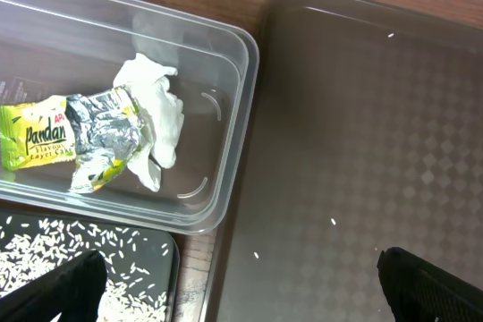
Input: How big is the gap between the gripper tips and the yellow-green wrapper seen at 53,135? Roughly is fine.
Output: I'd put it at 22 centimetres.
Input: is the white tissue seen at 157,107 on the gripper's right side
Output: no
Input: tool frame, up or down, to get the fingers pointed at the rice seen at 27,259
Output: The gripper should go down.
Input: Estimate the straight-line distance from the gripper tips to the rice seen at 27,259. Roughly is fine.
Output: Distance is 24 centimetres.
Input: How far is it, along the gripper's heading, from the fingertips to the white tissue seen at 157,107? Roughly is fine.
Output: I'd say 15 centimetres.
